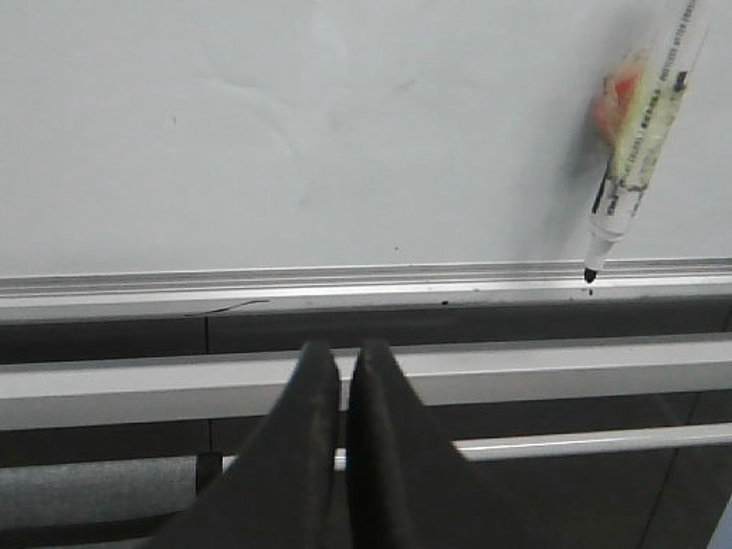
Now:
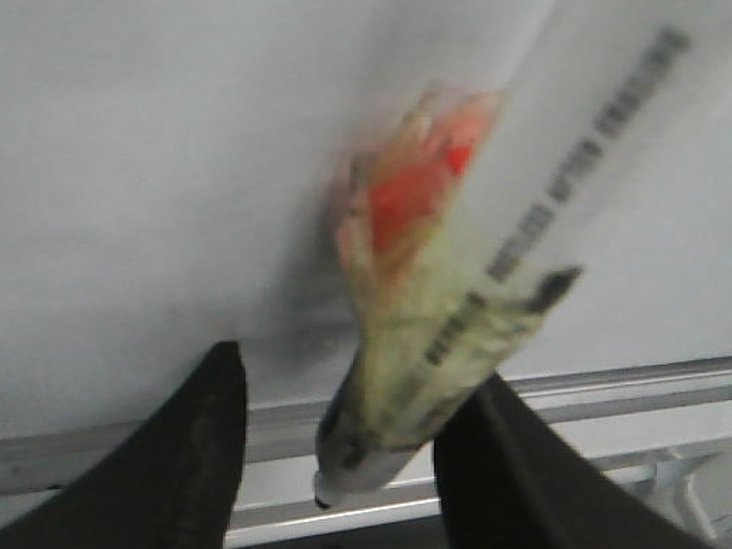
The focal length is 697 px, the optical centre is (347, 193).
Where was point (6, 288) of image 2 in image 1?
[471, 144]
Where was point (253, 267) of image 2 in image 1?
[558, 141]
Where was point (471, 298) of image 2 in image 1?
[655, 91]
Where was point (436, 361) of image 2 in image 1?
[645, 126]
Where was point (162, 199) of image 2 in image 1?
[535, 99]
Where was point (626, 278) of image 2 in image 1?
[717, 171]
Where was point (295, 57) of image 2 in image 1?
[587, 38]
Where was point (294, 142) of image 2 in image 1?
[582, 74]
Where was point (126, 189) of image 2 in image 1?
[525, 93]
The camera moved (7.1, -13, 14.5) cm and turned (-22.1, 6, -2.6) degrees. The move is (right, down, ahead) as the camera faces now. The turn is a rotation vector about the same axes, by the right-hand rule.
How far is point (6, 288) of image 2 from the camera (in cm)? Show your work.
Same point in image 1: (471, 144)
Lens distortion: small
Corrected for the turn = (471, 144) rotated by (22.1, -6, 2.6) degrees = (414, -141)
Disparity in y = -141 − 288 = -429 px
Pixels from centre = -141 − 193 = -334 px
Depth = (focal length × move down − pixels from centre × move ahead) / disparity = (697 × (-13) − (-334) × 14.5) / (-429) = (-9061 − (-4843)) / (-429) = -4218 / (-429) = 9.8 cm
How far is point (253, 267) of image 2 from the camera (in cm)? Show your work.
Same point in image 1: (558, 141)
Lens distortion: small
Corrected for the turn = (558, 141) rotated by (22.1, -6, 2.6) degrees = (507, -137)
Disparity in y = -137 − 267 = -404 px
Pixels from centre = -137 − 193 = -330 px
Depth = (focal length × move down − pixels from centre × move ahead) / disparity = (697 × (-13) − (-330) × 14.5) / (-404) = (-9061 − (-4785)) / (-404) = -4276 / (-404) = 10.6 cm
